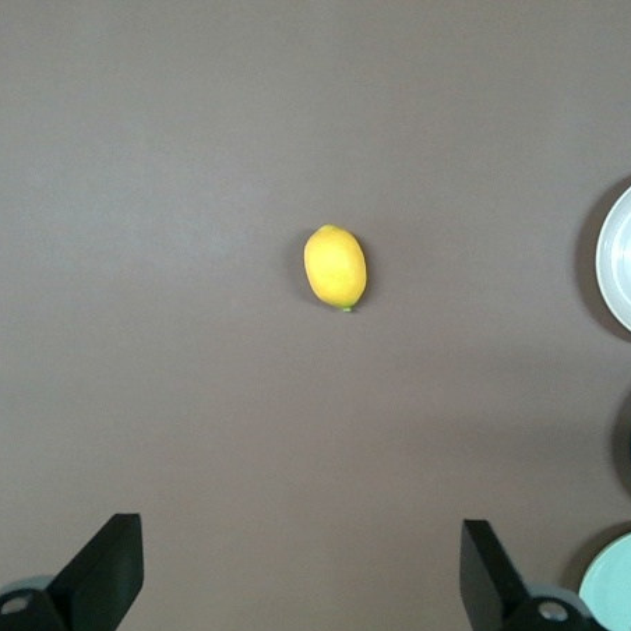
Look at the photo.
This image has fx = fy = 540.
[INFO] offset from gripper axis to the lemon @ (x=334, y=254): right 0.7 cm, up 11.5 cm
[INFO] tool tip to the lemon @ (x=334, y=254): 40.8 cm
